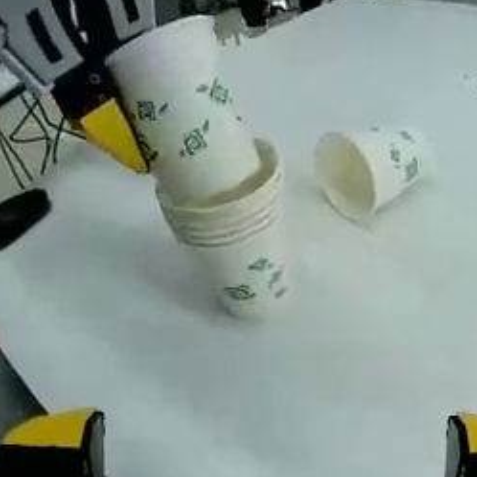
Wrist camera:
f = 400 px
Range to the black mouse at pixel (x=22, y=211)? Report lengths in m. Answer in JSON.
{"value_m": 0.417}

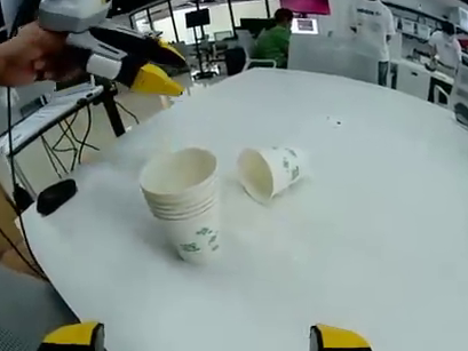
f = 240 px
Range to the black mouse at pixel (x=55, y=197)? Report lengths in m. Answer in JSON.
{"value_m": 0.407}

